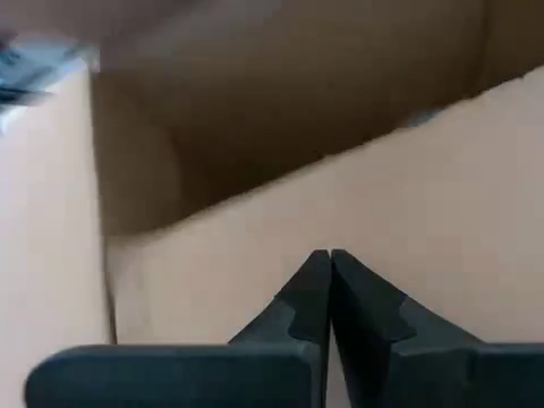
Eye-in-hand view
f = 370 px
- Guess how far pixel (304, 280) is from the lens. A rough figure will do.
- 3 inches
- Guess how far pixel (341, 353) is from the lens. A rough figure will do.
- 3 inches
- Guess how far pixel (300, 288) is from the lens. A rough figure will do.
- 3 inches
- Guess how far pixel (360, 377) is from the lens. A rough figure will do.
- 3 inches
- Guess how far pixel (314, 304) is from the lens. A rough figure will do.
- 3 inches
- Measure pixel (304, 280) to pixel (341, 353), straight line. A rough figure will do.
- 1 inch
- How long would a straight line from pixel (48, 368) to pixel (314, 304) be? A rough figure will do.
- 2 inches
